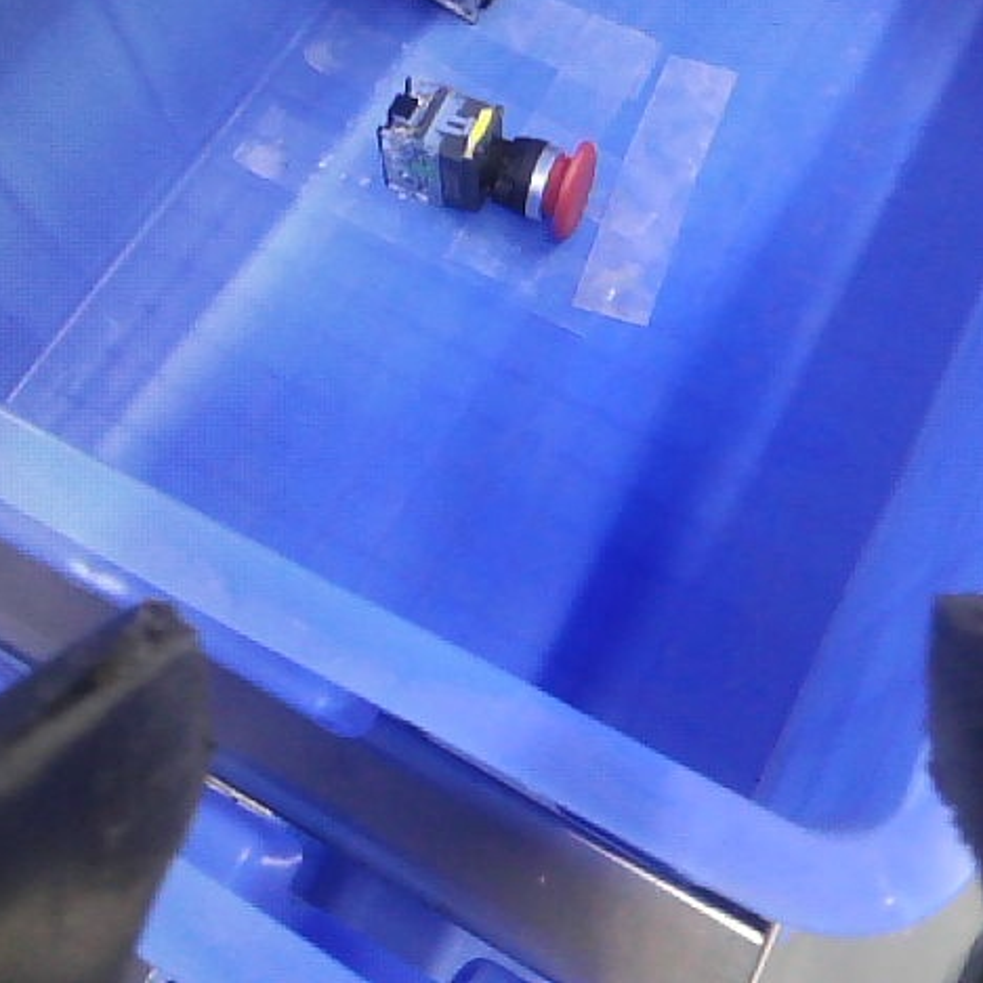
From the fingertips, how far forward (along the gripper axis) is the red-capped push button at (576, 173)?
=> 0.31 metres
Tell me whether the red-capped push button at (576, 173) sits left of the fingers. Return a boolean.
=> False
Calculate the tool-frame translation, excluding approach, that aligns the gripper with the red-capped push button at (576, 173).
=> 0.01 metres to the right, 0.03 metres up
